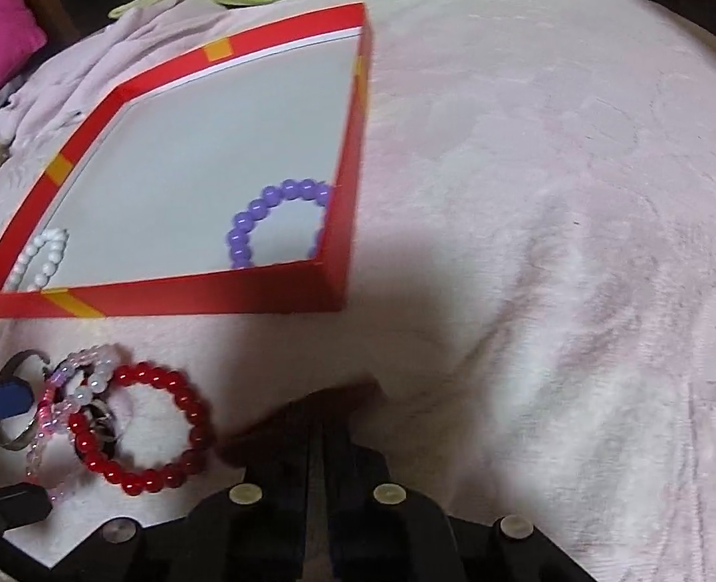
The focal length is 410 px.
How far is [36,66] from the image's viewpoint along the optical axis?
557 mm

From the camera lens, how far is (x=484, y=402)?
12.2cm

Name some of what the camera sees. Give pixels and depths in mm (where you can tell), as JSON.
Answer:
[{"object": "red tray", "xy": [170, 296], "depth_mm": 154}, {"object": "metal bangle", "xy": [16, 445]}, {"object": "red bead bracelet", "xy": [145, 426]}, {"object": "purple bead bracelet", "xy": [267, 217]}, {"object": "white bead bracelet", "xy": [40, 257]}]

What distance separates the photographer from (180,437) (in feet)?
0.445

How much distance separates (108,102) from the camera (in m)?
0.322

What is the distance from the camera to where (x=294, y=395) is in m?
0.138

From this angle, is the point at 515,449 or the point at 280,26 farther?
the point at 280,26

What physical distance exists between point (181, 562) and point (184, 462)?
0.245 ft

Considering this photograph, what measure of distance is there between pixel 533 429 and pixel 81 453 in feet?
0.543

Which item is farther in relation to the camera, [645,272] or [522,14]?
[522,14]

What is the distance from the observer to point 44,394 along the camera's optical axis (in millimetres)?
150

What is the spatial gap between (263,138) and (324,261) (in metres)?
0.129

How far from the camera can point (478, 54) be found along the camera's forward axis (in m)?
0.250

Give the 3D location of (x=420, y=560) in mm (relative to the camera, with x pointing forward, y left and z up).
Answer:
(60, -12, -47)

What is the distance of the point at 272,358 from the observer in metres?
0.148

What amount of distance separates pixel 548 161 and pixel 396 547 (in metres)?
0.181

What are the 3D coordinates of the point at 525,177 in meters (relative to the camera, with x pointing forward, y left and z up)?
(0.176, -0.080, 0.053)

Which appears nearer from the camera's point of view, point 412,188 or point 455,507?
point 455,507
